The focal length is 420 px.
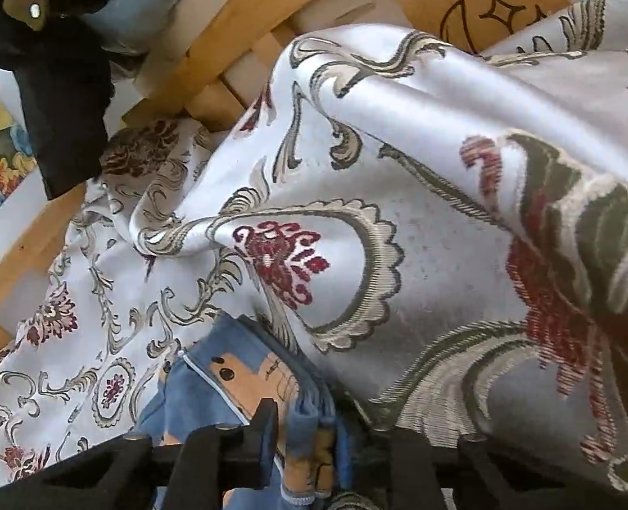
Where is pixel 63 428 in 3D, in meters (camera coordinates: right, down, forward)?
(-0.274, 0.181, 0.369)

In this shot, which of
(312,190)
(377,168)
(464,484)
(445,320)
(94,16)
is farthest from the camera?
(94,16)

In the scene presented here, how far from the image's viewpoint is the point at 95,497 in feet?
0.180

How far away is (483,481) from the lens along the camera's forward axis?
0.207 feet

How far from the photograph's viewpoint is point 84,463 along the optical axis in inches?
2.66

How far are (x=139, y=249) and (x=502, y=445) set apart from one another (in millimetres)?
225

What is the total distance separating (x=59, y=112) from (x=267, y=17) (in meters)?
0.315

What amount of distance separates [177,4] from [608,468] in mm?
567

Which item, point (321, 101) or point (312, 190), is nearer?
point (321, 101)

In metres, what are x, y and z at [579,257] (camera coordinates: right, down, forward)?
(0.038, -0.001, 0.052)

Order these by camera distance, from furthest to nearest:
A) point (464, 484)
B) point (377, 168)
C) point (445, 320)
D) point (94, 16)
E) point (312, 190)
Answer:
point (94, 16)
point (312, 190)
point (377, 168)
point (445, 320)
point (464, 484)

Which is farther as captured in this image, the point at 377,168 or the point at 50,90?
the point at 50,90

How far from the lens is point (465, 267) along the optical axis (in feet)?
0.322

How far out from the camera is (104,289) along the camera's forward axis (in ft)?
1.458

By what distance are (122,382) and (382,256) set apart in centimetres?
31.0

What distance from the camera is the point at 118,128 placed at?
0.721 meters

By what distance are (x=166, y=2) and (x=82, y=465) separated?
0.518 m

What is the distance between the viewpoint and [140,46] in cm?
51.8

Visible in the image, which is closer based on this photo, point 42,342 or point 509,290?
point 509,290

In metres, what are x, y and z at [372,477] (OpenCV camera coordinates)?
(0.012, 0.045, 0.077)

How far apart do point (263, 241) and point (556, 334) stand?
0.094 meters

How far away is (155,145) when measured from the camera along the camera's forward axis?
596 millimetres

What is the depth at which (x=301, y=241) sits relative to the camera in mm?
130
